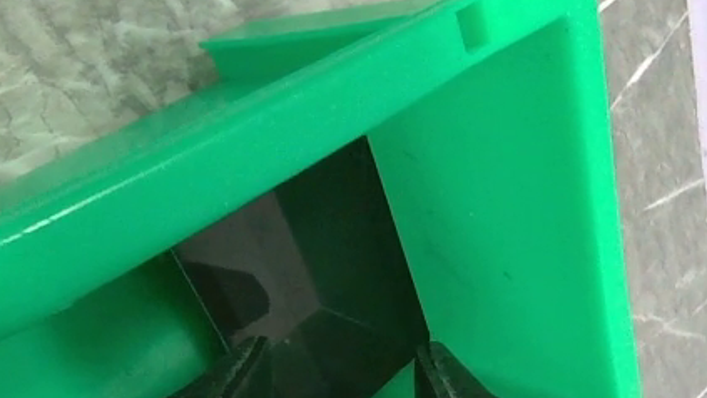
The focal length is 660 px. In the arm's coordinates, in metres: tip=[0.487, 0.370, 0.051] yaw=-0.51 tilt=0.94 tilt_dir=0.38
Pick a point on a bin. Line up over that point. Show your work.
Bin: at (523, 211)
Going straight down, the gripper lands at: (288, 320)
Offset right in the image ≈ 0.030 m
Offset up in the image ≈ 0.030 m
Image right, in the arm's axes = (cos(yaw), sin(yaw)) = (cos(-0.51), sin(-0.51)) = (0.873, -0.488)
Image up, in the arm's axes = (-sin(yaw), cos(yaw)) = (0.488, 0.873)
Move = offset right × image right + offset up × image up = 0.030 × (0.873, -0.488) + 0.030 × (0.488, 0.873) = (0.041, 0.012) m
Goal = tip + move = (0.487, 0.370) + (0.041, 0.012) = (0.528, 0.382) m
Length of the move = √(0.041² + 0.012²) = 0.043 m
Lined up to begin with (within 0.02 m)? 0.043 ≥ 0.02, so no
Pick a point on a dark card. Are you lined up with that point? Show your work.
Dark card: at (306, 318)
Going straight down, the gripper lands at: (288, 320)
Offset right in the image ≈ 0.005 m
Offset up in the image ≈ -0.001 m
Image right, in the arm's axes = (cos(yaw), sin(yaw)) = (cos(-0.51), sin(-0.51)) = (0.873, -0.488)
Image up, in the arm's axes = (-sin(yaw), cos(yaw)) = (0.488, 0.873)
Move = offset right × image right + offset up × image up = 0.005 × (0.873, -0.488) + (-0.001) × (0.488, 0.873) = (0.004, -0.003) m
Goal = tip + move = (0.487, 0.370) + (0.004, -0.003) = (0.491, 0.367) m
Length of the move = √(0.004² + (-0.003)²) = 0.005 m
Lined up (within 0.02 m)? 0.005 < 0.02, so yes
